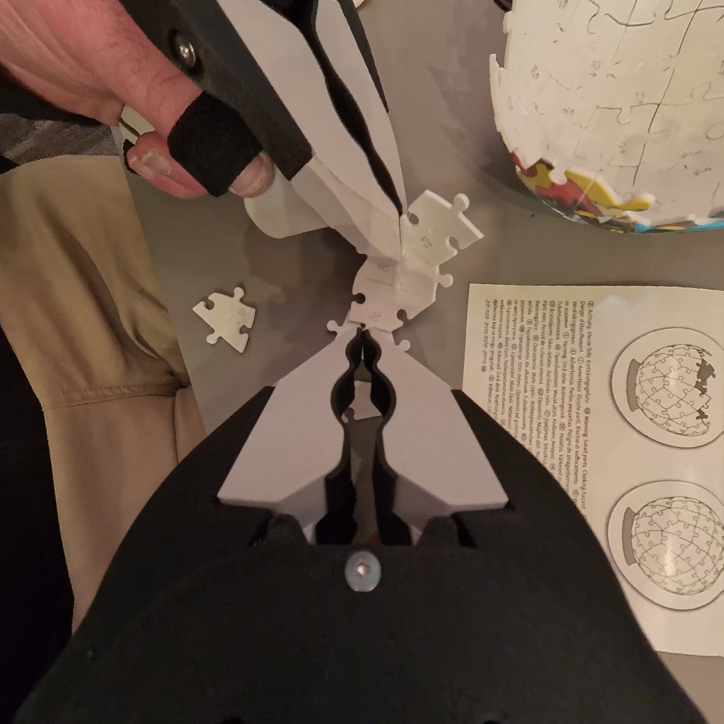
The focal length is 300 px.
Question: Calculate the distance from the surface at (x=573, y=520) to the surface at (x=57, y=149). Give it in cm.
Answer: The distance is about 179.7 cm.

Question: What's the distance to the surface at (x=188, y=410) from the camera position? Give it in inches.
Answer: The camera is 8.9 in from the surface at (x=188, y=410).

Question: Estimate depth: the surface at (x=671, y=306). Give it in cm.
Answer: The surface at (x=671, y=306) sits about 13.5 cm away.

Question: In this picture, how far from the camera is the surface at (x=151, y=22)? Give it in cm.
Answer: The camera is 7.6 cm from the surface at (x=151, y=22).

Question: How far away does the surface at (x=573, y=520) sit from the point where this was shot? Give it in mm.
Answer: Roughly 61 mm from the viewpoint.

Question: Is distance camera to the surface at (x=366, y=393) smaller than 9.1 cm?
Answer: Nope.

